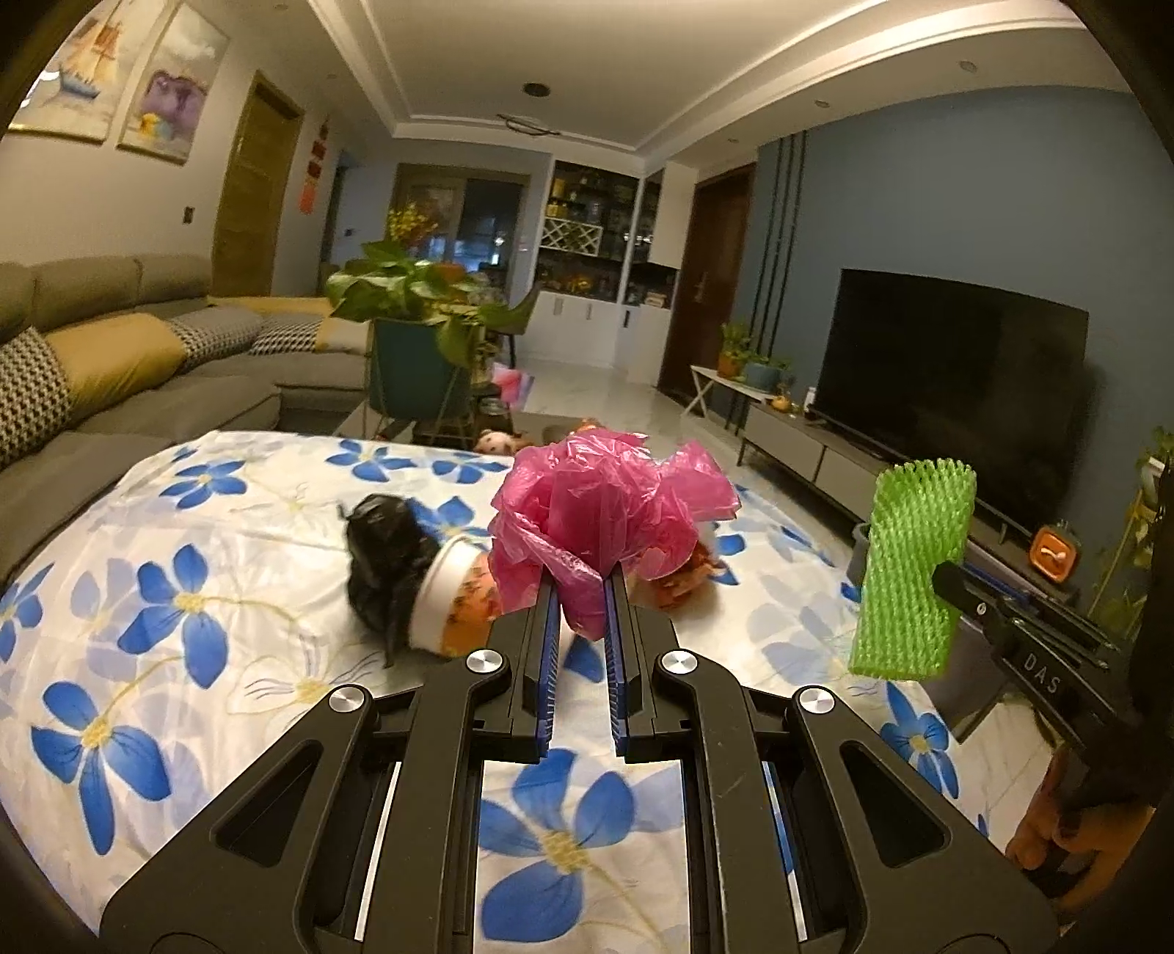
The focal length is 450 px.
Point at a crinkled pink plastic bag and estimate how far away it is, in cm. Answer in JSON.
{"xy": [585, 505], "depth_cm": 10.8}
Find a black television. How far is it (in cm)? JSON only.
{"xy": [931, 365], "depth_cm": 144.7}
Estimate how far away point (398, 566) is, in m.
0.220
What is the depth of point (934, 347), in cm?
141.8
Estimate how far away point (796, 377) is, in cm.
257.8
